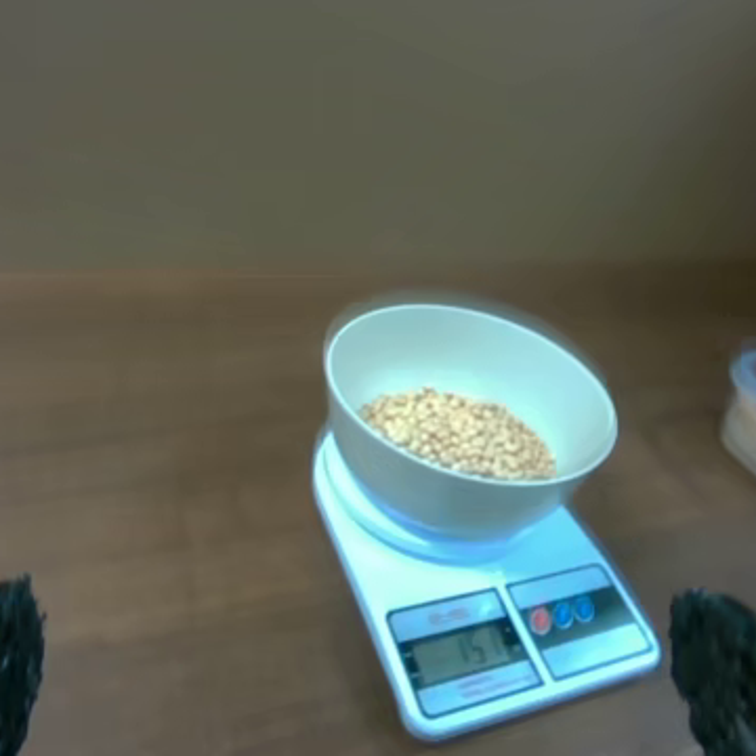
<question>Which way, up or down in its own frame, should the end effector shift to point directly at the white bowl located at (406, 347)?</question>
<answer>down</answer>
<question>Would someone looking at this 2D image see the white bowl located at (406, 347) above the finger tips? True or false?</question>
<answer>true</answer>
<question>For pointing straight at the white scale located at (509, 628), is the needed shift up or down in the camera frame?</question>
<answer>down</answer>
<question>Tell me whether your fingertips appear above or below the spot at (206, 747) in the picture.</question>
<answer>above</answer>
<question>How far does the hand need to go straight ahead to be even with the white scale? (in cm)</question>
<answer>19.3 cm</answer>
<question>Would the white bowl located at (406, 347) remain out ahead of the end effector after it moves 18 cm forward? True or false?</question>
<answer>true</answer>
